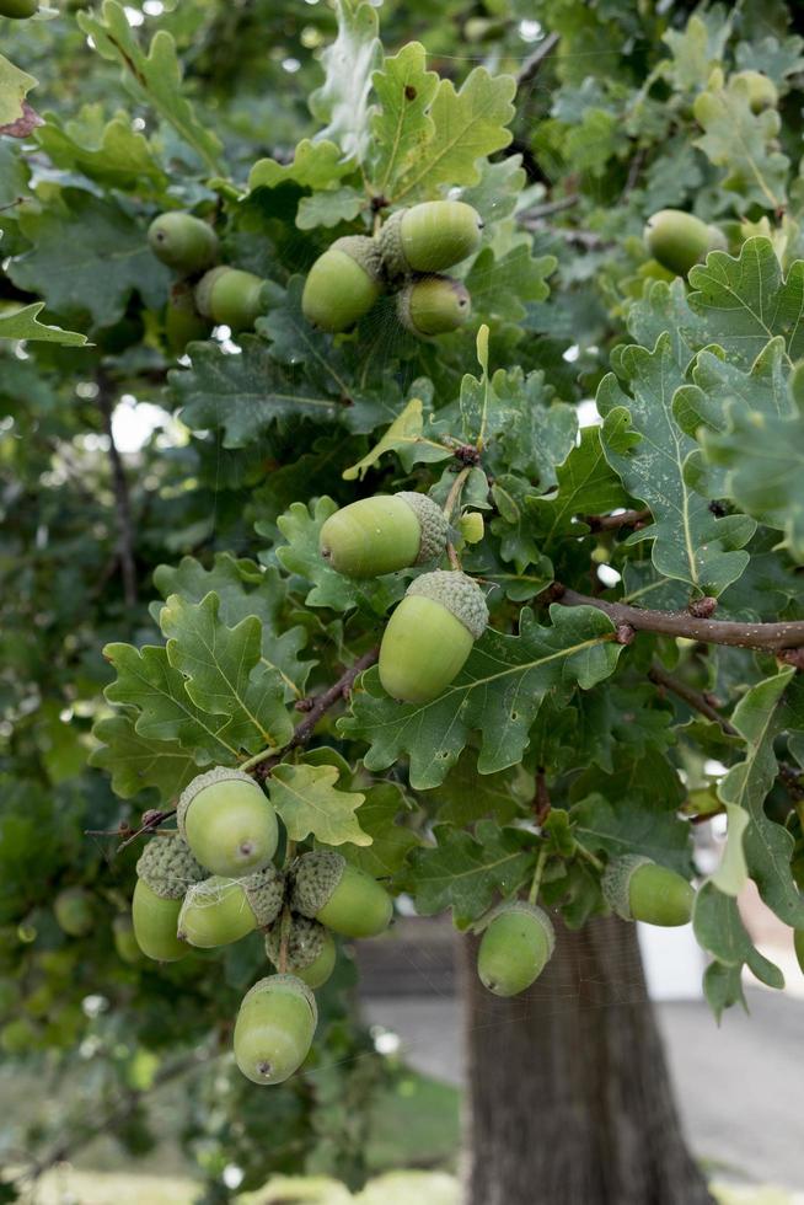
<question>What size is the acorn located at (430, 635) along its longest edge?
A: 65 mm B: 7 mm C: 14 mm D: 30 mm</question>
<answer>D: 30 mm</answer>
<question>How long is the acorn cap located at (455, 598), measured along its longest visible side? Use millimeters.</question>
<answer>17 mm</answer>
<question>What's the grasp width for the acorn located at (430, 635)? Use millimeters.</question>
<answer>18 mm</answer>
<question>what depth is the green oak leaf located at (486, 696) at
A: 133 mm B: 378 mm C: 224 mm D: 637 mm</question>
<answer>B: 378 mm</answer>
